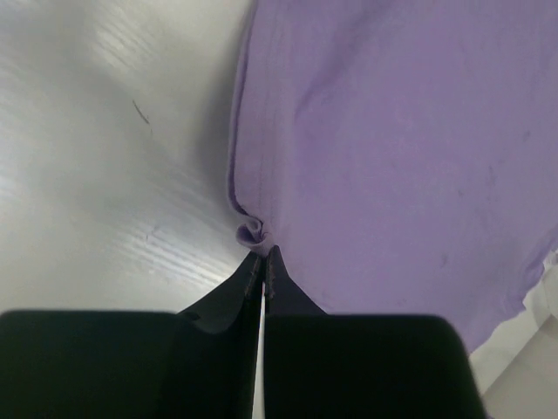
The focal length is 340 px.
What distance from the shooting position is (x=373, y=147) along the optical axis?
0.26m

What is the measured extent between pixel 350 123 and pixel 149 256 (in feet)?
0.53

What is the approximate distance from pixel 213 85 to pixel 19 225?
0.398 ft

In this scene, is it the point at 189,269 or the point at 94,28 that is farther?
the point at 189,269

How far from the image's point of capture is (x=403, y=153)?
28.1 cm

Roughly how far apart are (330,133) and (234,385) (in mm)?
201

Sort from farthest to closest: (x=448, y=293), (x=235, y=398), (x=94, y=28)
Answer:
(x=448, y=293)
(x=94, y=28)
(x=235, y=398)

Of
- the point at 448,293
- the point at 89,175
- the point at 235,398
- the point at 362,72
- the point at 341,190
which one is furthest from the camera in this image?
the point at 448,293

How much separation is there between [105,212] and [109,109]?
0.183 ft

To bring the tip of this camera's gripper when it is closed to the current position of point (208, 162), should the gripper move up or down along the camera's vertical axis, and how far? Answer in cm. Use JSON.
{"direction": "up", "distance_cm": 4.6}

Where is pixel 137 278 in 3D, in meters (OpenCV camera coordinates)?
(-0.089, 0.041, 0.213)

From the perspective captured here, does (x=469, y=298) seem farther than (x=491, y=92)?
Yes

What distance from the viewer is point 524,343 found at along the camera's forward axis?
74.9 centimetres

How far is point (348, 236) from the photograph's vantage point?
11.47 inches

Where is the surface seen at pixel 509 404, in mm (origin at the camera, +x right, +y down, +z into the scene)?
(506, 421, 744)

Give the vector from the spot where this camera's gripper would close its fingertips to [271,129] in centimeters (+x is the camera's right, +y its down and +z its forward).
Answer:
(0.2, -6.7, 5.9)

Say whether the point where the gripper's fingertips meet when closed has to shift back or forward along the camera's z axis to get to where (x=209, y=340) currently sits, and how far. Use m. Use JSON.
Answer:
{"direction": "back", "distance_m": 0.106}

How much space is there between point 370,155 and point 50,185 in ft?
0.69

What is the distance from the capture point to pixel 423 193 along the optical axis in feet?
1.04

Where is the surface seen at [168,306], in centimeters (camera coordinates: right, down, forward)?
(-7.6, 6.4, 23.4)

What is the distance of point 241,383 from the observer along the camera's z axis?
0.204ft

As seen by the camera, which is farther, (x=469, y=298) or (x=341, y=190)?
(x=469, y=298)

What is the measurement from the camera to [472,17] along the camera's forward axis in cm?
25.4

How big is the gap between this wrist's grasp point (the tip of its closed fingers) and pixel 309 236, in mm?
123

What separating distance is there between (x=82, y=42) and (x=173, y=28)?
0.135ft

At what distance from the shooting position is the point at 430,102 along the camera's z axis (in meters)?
0.27

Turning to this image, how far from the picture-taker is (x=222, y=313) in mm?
78
